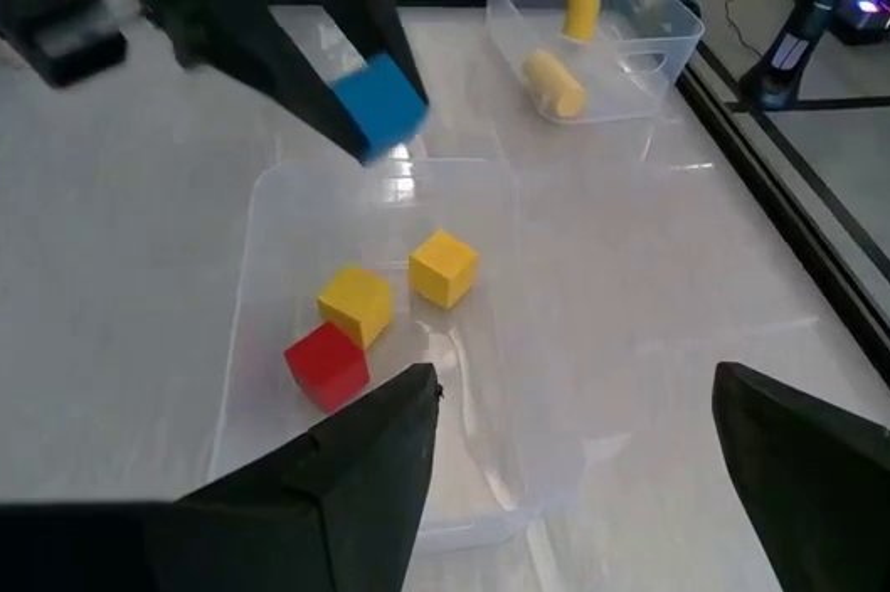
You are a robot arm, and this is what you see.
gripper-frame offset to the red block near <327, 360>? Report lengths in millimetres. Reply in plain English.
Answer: The hand-frame displacement from the fingertips to the red block near <327, 360> is 108 mm left, 67 mm down and 151 mm forward.
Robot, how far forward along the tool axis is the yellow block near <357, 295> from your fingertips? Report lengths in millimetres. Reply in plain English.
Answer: Roughly 188 mm.
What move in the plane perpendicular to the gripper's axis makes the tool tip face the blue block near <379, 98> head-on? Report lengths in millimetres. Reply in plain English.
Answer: 68 mm left and 56 mm up should do it.
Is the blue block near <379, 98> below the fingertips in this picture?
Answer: No.
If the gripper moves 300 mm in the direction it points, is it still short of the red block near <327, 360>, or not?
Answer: no
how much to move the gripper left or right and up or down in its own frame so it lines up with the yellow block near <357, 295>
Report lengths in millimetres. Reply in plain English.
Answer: The alignment correction needed for the yellow block near <357, 295> in the tool frame is 101 mm left and 45 mm down.
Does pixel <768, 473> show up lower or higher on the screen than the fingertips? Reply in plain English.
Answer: In the photo, pixel <768, 473> appears lower than the fingertips.
